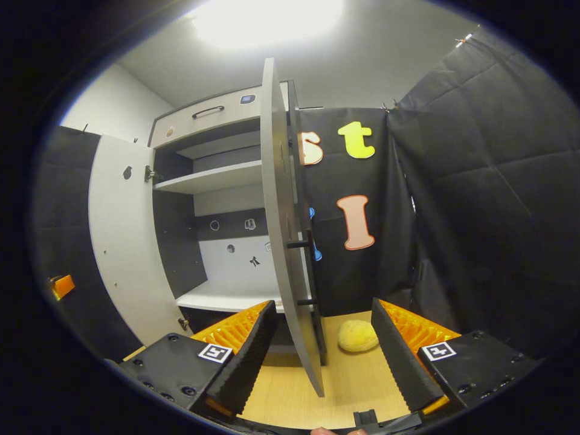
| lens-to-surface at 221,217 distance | 74cm |
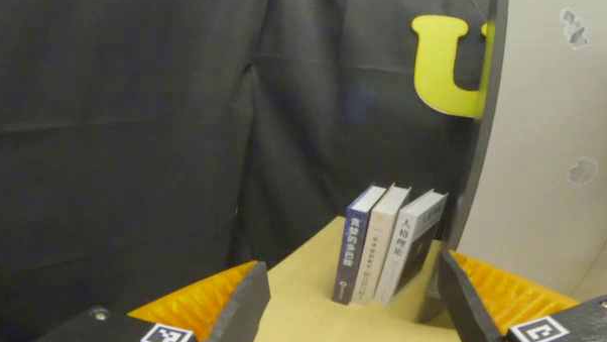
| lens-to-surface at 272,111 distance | 107cm |
